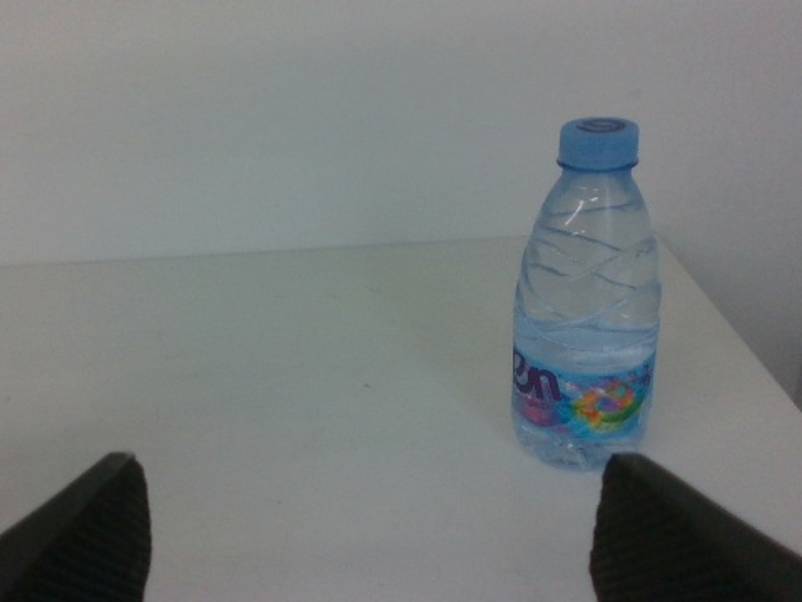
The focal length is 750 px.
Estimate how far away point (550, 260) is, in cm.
34.2
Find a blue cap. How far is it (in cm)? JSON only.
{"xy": [598, 139], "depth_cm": 31.2}
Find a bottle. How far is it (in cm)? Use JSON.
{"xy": [588, 286], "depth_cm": 33.5}
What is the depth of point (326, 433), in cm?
42.5
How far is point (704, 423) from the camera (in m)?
0.408
